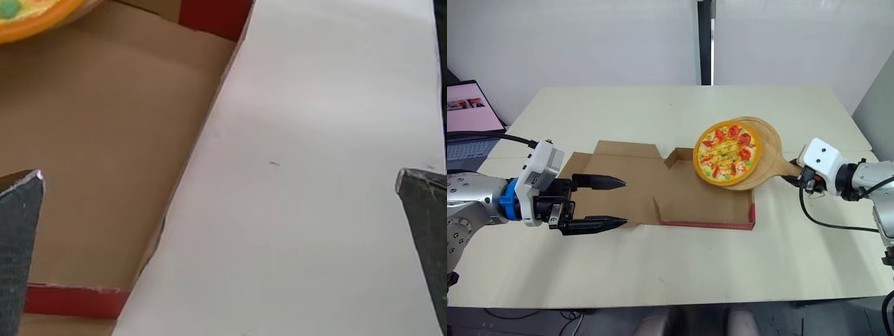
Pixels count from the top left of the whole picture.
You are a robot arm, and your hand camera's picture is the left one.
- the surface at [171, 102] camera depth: 31.3 cm
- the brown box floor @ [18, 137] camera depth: 27.7 cm
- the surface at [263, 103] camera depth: 33.0 cm
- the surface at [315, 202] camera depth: 29.7 cm
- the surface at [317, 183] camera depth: 30.5 cm
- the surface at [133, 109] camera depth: 30.3 cm
